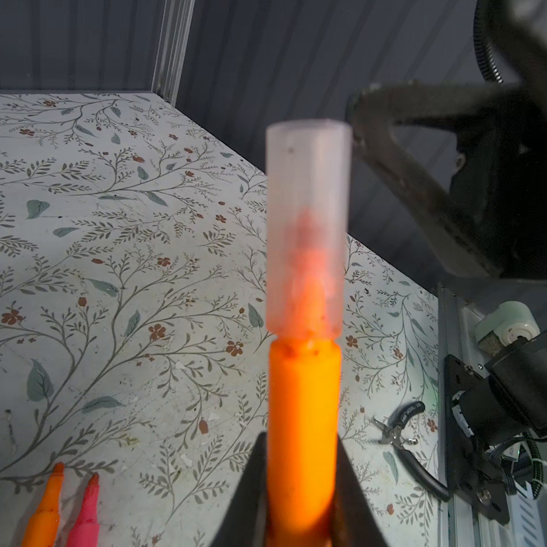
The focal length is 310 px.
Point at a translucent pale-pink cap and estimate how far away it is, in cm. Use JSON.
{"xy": [309, 147], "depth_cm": 5.4}
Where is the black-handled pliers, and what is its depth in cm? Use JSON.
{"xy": [409, 411], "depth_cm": 35.2}
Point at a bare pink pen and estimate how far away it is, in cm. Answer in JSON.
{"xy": [87, 519], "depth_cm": 17.9}
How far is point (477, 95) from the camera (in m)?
0.104
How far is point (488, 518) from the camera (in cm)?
31.8
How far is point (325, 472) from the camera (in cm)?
6.1
